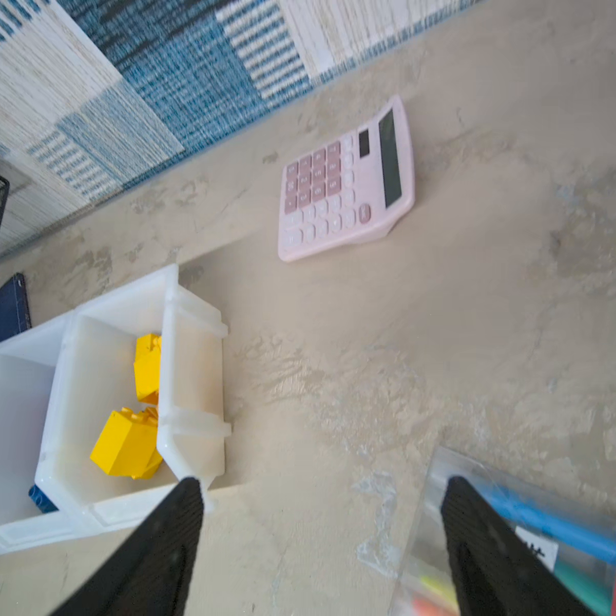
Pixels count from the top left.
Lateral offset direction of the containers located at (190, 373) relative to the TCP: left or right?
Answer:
Left
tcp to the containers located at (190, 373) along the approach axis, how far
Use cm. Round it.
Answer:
Approximately 17 cm
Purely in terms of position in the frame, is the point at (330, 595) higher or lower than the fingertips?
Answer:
Lower
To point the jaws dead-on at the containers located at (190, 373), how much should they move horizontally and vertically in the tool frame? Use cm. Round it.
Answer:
10 cm left, 9 cm down
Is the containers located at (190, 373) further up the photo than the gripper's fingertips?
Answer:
Yes
